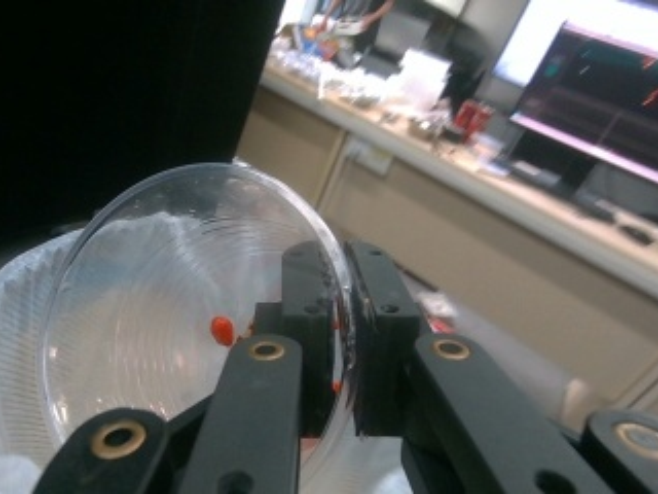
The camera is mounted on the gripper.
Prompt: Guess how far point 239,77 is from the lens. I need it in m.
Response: around 1.263 m

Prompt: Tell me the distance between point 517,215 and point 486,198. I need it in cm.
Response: around 10.1 cm

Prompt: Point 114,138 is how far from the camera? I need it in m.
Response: around 1.152 m

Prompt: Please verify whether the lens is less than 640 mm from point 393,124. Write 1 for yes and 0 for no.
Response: 0

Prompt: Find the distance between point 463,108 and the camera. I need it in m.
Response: around 1.735 m

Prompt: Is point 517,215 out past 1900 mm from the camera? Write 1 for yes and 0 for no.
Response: 0

